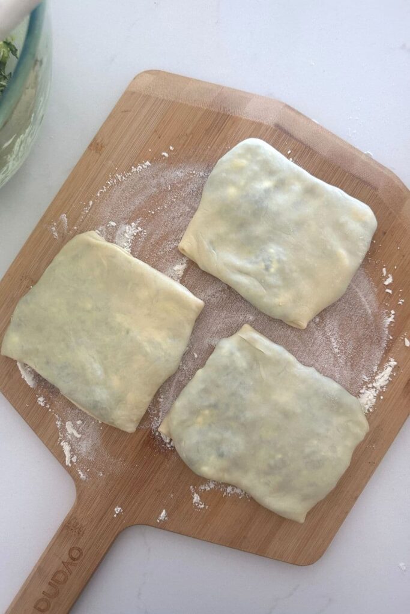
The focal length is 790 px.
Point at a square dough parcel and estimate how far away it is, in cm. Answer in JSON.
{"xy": [266, 424], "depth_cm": 57.1}
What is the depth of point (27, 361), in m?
0.580
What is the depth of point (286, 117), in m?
0.585
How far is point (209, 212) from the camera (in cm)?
57.3
